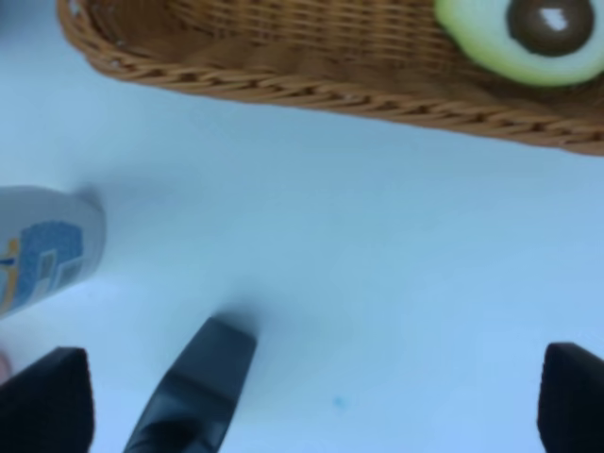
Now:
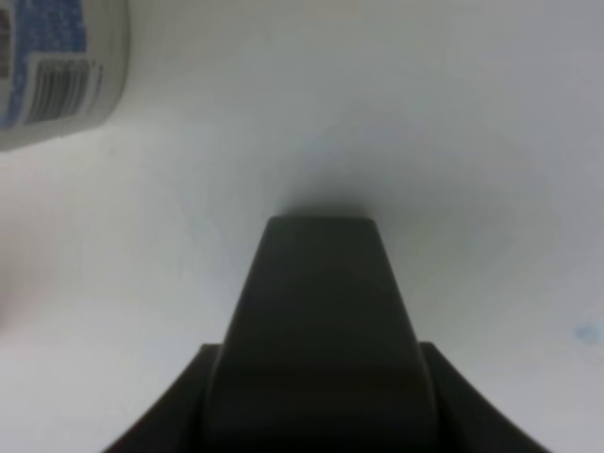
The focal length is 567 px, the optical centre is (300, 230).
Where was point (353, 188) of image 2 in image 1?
[215, 317]
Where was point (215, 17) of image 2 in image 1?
[149, 231]
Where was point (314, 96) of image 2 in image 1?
[196, 271]
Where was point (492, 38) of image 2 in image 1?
[282, 248]
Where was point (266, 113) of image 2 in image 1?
[172, 278]
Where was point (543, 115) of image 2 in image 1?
[308, 286]
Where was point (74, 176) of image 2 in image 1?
[68, 305]
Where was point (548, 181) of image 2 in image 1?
[313, 319]
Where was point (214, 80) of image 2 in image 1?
[146, 260]
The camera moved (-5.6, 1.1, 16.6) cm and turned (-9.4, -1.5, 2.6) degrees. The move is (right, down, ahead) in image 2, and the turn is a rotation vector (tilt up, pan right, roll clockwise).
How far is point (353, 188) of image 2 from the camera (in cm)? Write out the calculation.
Same point in image 1: (215, 317)
Lens distortion: small
With the camera's turn undone = (215, 317) rotated by (9.4, 1.5, -2.6) degrees = (233, 227)
Parallax in x = 233 - 353 = -120 px
Pixels from centre = 233 - 300 = -67 px
Depth = (focal length · move right - pixels from centre · move ahead) / parallax = (567 · (-5.6) - (-67) · 16.6) / (-120) = (-3175.2 - (-1112.2)) / (-120) = -2063 / (-120) = 17.2 cm
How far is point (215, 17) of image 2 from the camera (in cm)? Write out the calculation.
Same point in image 1: (149, 231)
Lens distortion: small
With the camera's turn undone = (149, 231) rotated by (9.4, 1.5, -2.6) degrees = (161, 144)
Parallax in y = 144 - 17 = 127 px
Pixels from centre = 144 - 230 = -86 px
Depth = (focal length · move down - pixels from centre · move ahead) / parallax = (567 · 1.1 - (-86) · 16.6) / 127 = (623.7 - (-1427.6)) / 127 = 2051.3 / 127 = 16.2 cm
